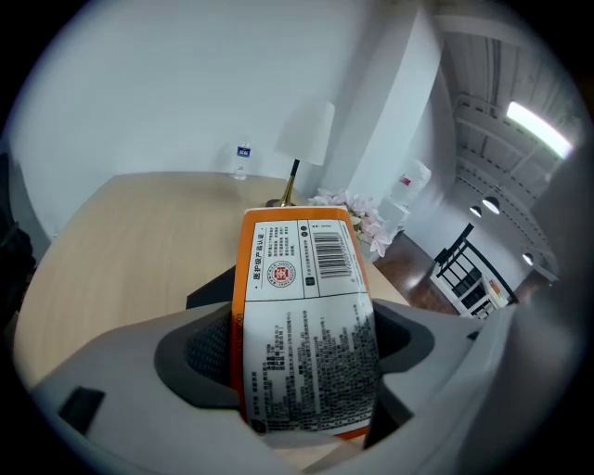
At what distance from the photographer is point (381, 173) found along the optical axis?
3.053ft

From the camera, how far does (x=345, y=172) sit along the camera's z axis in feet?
2.820

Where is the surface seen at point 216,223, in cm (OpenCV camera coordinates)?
(-23.0, -3.9, 36.3)

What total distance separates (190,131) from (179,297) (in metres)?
0.714

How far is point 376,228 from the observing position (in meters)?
0.259

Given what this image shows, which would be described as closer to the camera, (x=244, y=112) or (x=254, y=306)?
(x=254, y=306)

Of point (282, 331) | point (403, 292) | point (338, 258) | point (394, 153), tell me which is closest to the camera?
point (282, 331)

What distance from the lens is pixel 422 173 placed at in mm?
958

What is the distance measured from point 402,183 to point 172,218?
65.49 inches

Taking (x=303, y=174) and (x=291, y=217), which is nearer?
(x=291, y=217)

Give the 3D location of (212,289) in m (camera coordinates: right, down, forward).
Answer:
(-0.121, 0.075, 0.172)

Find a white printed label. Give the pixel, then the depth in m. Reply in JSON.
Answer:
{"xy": [305, 315], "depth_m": 0.066}

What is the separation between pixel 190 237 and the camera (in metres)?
0.294

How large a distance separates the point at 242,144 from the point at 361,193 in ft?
2.789

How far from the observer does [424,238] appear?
2927mm

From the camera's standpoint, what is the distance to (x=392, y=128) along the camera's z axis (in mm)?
670

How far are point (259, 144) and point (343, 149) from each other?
0.555 m

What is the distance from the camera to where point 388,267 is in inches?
76.45
